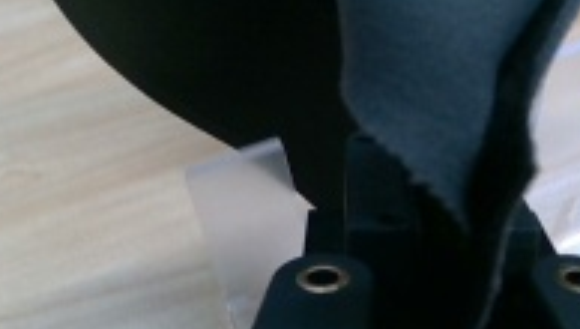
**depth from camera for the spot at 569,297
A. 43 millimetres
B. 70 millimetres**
B.

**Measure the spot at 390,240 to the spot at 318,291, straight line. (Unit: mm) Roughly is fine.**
13 millimetres.

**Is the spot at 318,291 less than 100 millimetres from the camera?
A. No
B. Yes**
B.

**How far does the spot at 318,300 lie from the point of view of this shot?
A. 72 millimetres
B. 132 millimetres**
A.

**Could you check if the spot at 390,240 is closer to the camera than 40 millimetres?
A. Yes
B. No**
B.

